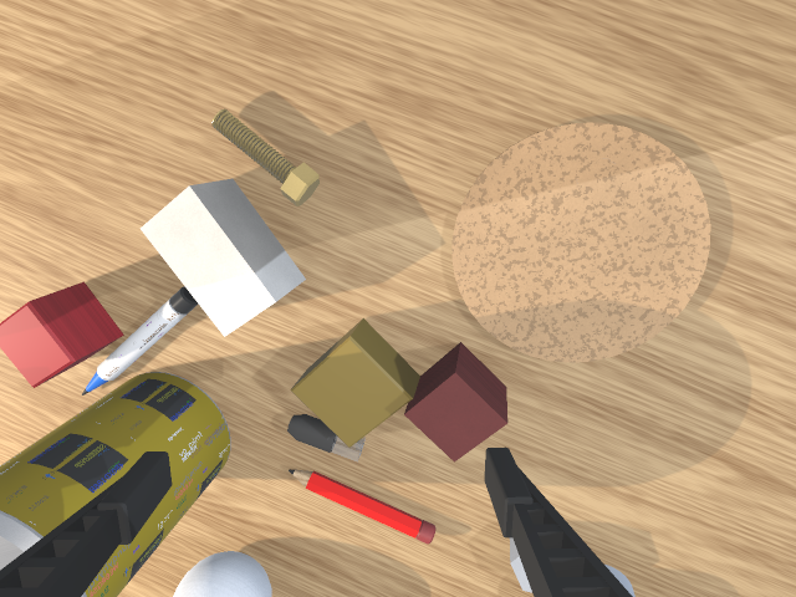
how much distance between gripper fingers and the bolt
(in centimetres) Round it. 14 cm
Estimate the straight-line distance from the gripper tips to the pencil located at (366, 505). (in centimetres) Round it. 15 cm
Sideways adjustment for the can (centimetres)? Round it. left: 10 cm
How far is the block located at (223, 253) displaced sideways from the gripper fingers (centimetres)? Round it. left: 5 cm
Is the plug on the gripper's line, within 2 cm? (yes/no) no
In the picture from the camera on the wrist, what's the up/down difference between the coaster located at (581, 243) and the gripper's direction line (centimetres)? Round it. up: 5 cm
What is the remaining forward travel for the fingers to reach the cube located at (458, 403) (centimetres)? Round it. 7 cm
Relative to the gripper, is the cube located at (458, 403) on the left? (yes/no) no
